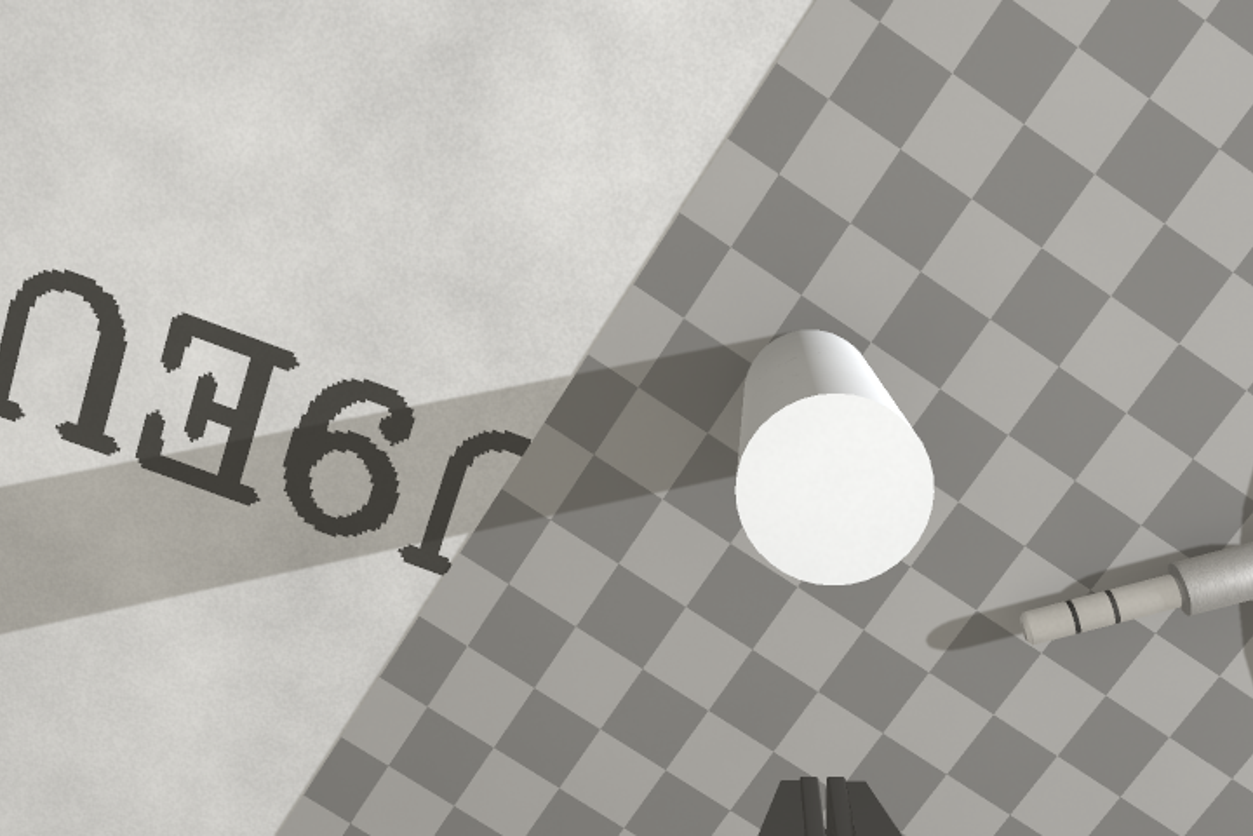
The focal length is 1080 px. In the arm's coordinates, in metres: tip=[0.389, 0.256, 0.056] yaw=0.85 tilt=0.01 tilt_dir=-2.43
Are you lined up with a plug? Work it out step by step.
Plug: pixel (1179, 589)
Going straight down, the gripper lands at: (800, 601)
Offset right in the picture: about 0.070 m
Offset up in the picture: about 0.007 m
Picture right, in the arm's axes = (cos(yaw), sin(yaw)) = (cos(0.85), sin(0.85)) = (0.660, 0.751)
Picture up, in the arm's axes = (-sin(yaw), cos(yaw)) = (-0.751, 0.660)
Move = offset right * picture right + offset up * picture up = 0.070 * (0.660, 0.751) + 0.007 * (-0.751, 0.660) = (0.041, 0.057) m
New position = tip + move = (0.389, 0.256) + (0.041, 0.057) = (0.430, 0.313) m
Distance to move = sqrt(0.041^2 + 0.057^2) = 0.070 m
Lined up (within 0.02 m)? 0.070 >= 0.02, so no
